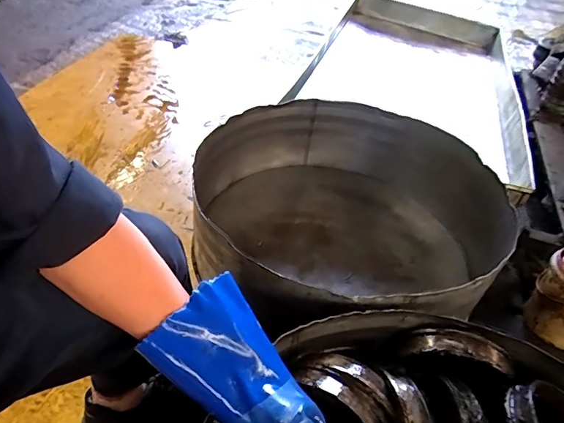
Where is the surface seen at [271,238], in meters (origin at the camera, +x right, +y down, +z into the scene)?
(-0.025, 0.063, 0.928)

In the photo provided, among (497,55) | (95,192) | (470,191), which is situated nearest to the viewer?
(95,192)

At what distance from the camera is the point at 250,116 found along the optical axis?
3.085 ft

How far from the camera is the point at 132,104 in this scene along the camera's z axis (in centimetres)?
169.0

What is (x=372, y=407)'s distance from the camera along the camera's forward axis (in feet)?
1.52

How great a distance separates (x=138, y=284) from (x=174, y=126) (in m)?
1.35

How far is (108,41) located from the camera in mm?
2072

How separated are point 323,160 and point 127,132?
82.8 centimetres

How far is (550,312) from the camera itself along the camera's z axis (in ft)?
2.93

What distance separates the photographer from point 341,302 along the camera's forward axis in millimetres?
546

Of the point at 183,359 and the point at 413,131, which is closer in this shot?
the point at 183,359

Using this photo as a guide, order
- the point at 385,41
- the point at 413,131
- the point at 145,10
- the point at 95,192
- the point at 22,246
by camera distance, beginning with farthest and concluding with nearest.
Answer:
the point at 145,10, the point at 385,41, the point at 413,131, the point at 95,192, the point at 22,246

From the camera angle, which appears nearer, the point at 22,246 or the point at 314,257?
the point at 22,246

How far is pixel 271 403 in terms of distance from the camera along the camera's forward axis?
1.148ft

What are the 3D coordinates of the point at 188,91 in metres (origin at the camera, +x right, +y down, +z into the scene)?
(-0.452, -0.574, 1.948)

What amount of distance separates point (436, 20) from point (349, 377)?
210.3cm

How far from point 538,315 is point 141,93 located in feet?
5.33

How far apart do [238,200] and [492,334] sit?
2.050 feet

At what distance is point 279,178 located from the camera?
1070mm

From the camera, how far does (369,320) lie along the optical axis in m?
0.55

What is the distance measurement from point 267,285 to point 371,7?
197.9 centimetres

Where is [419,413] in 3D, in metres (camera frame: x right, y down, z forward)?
(0.149, 0.221, 0.450)

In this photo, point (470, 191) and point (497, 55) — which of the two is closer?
point (470, 191)
